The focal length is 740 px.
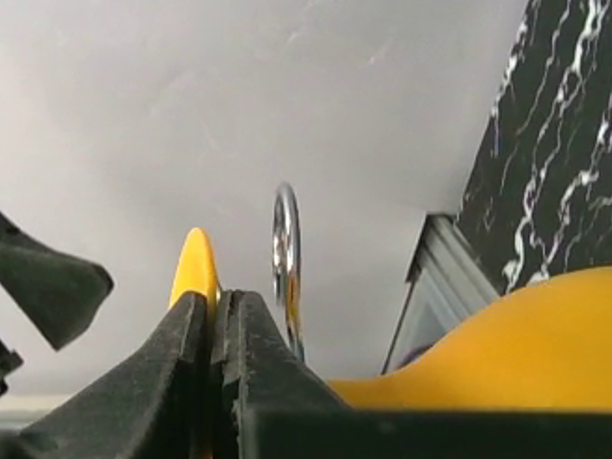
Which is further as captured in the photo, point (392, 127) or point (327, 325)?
point (327, 325)

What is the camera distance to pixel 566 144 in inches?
24.66

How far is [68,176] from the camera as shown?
71.0 cm

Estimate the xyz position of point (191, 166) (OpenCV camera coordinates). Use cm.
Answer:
(-11.6, -6.3, 73.6)

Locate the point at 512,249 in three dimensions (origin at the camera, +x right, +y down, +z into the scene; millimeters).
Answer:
(190, 18, 694)

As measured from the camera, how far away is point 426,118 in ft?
2.525

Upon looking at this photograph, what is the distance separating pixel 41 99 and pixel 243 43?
194 millimetres

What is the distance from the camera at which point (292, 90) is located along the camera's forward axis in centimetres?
71.7

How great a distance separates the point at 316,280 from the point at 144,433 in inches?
30.95

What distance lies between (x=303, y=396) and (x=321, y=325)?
2.668 ft

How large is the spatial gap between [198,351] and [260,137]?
0.638m

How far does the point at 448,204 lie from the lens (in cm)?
82.0

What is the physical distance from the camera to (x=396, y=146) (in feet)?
2.559

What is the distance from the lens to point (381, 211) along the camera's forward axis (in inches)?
32.39

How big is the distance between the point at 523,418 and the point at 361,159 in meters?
0.749

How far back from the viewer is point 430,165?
80.2 cm

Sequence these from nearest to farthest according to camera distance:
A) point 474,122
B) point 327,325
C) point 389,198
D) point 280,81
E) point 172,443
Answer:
point 172,443, point 280,81, point 474,122, point 389,198, point 327,325

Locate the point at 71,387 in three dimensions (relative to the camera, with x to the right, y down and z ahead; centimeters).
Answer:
(-28.0, 18.8, 86.1)

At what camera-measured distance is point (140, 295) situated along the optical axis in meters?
0.810

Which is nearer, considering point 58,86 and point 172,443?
point 172,443

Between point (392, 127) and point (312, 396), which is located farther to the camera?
point (392, 127)

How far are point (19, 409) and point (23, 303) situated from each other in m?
0.530

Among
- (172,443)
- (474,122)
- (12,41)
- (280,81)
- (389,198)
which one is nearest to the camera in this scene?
(172,443)
